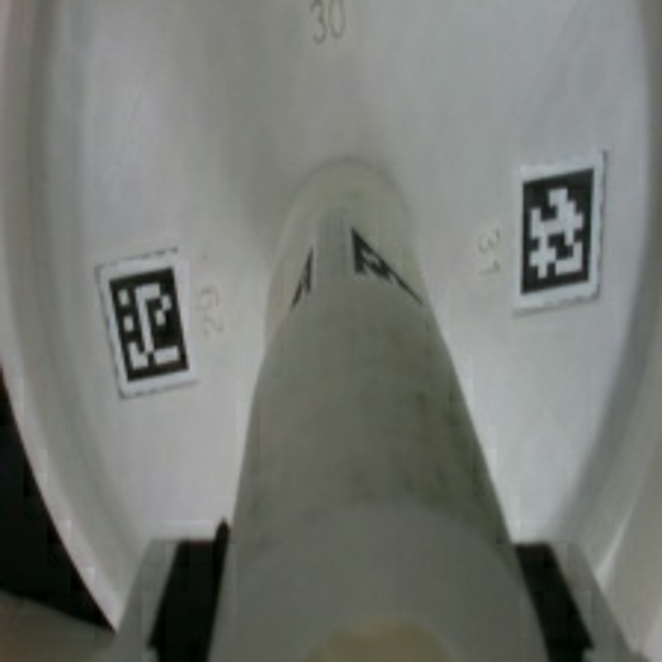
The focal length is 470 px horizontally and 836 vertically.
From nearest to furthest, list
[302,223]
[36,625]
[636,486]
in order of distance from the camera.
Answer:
1. [302,223]
2. [636,486]
3. [36,625]

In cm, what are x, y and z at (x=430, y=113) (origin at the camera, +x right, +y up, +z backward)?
(2.7, 3.4, -13.5)

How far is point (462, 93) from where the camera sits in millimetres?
133

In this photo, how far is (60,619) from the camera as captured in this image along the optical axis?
17.6 centimetres

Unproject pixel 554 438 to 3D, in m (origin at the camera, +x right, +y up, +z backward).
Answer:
(0.073, -0.021, -0.157)

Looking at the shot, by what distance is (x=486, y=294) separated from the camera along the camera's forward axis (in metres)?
0.146

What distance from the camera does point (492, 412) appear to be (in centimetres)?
15.6

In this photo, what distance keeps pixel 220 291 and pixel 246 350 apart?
0.014m

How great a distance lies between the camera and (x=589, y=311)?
0.147m

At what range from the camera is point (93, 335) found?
0.151 m

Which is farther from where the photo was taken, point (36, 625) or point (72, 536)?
point (36, 625)

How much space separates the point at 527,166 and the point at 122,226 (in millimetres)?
122

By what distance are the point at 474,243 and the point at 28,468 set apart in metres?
0.159

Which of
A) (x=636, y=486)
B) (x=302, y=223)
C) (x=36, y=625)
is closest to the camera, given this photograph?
(x=302, y=223)

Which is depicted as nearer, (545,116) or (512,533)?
(545,116)

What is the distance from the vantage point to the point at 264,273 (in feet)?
0.478

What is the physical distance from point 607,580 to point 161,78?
0.165 meters

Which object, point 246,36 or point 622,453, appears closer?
point 246,36

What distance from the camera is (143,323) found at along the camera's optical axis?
150 millimetres

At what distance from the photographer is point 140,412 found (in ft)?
0.515

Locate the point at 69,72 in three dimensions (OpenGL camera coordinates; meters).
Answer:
(-0.075, 0.040, -0.132)

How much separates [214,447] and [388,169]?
0.258ft
